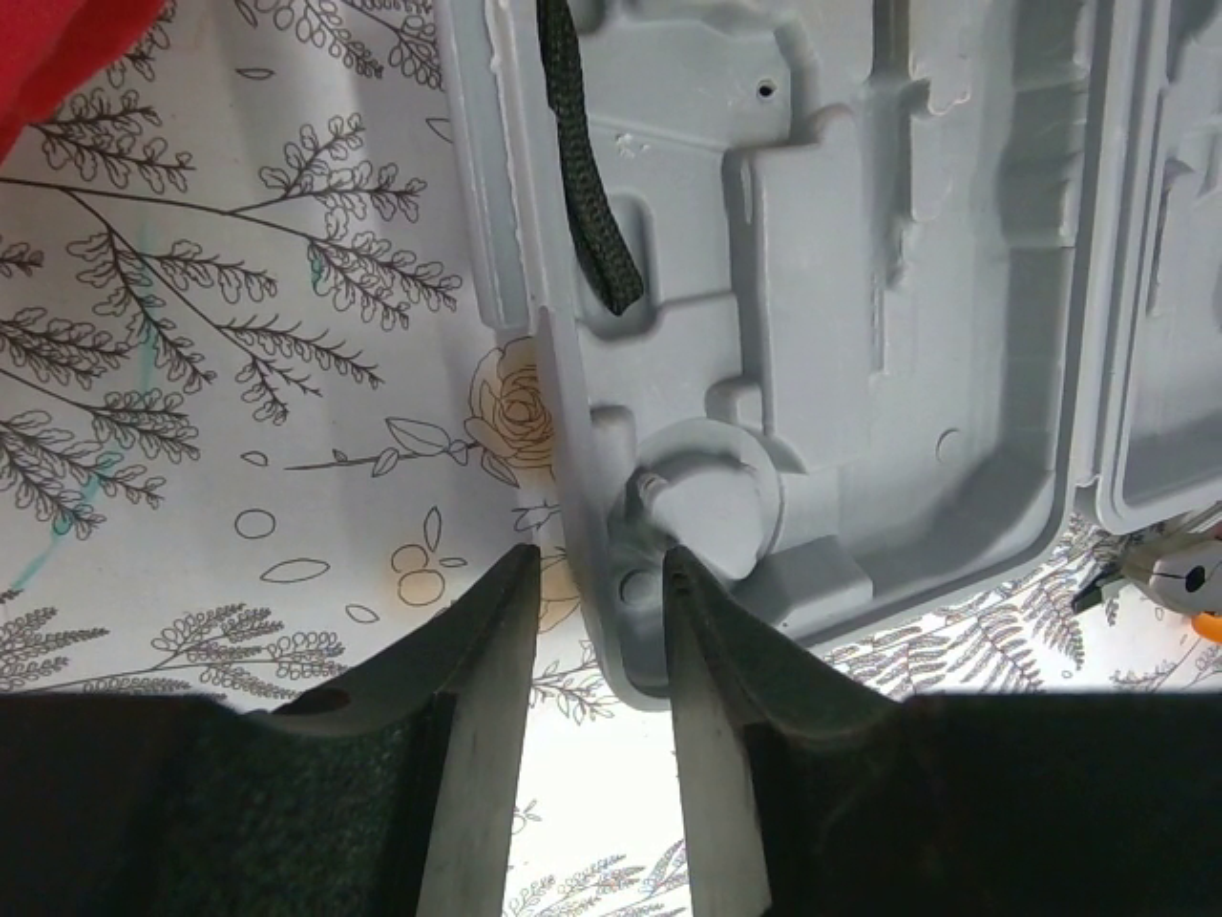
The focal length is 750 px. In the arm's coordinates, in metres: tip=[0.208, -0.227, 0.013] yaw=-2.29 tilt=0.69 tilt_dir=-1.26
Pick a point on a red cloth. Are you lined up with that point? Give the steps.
Red cloth: at (58, 42)
Spot straight below the gripper: (596, 561)
Offset right in the picture ≈ -0.072 m
Offset up in the picture ≈ 0.084 m
Picture right, in the arm's axes = (cos(yaw), sin(yaw)) = (cos(-2.29), sin(-2.29)) = (-0.659, -0.752)
Picture up, in the arm's axes = (-sin(yaw), cos(yaw)) = (0.752, -0.659)
Move = offset right × picture right + offset up × picture up = -0.072 × (-0.659, -0.752) + 0.084 × (0.752, -0.659) = (0.111, -0.001) m
New position = tip + move = (0.208, -0.227) + (0.111, -0.001) = (0.319, -0.228) m
Distance to move = √(0.111² + (-0.001)²) = 0.111 m
Lined up (within 0.02 m)? 0.111 ≥ 0.02, so no
